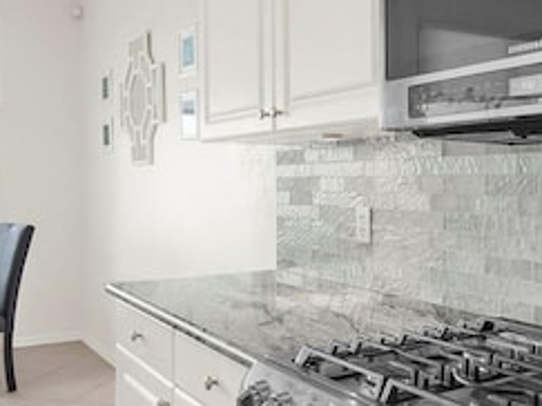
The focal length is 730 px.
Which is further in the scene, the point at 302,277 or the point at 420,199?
the point at 302,277

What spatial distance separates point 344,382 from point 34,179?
4620 mm

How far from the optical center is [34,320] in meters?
5.43

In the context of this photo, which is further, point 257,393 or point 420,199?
point 420,199

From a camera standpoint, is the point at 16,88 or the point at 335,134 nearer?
the point at 335,134

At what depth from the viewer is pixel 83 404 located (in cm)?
398

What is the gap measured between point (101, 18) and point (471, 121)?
4.22 metres

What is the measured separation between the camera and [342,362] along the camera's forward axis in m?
1.26

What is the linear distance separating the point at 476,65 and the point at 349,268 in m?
1.12

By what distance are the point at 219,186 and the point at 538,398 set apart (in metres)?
2.36

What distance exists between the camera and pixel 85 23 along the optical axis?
17.8 feet

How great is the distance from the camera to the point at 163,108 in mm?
3943

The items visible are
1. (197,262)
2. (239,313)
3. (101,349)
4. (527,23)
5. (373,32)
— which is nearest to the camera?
(527,23)

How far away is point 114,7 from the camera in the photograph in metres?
4.75

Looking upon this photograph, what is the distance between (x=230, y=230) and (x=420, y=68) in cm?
188

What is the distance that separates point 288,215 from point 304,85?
0.84 m

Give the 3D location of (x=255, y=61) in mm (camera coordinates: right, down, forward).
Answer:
(-39, -404, 2071)

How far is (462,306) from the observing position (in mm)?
1796

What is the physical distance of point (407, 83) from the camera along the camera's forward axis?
140 centimetres

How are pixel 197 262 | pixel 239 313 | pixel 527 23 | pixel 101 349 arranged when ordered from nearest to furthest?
1. pixel 527 23
2. pixel 239 313
3. pixel 197 262
4. pixel 101 349

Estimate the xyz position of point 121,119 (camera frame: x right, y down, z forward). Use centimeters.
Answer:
(-91, -52, 459)

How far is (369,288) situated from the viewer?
7.07ft

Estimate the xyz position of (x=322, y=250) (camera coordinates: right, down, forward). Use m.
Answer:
(0.17, 0.16, 2.38)
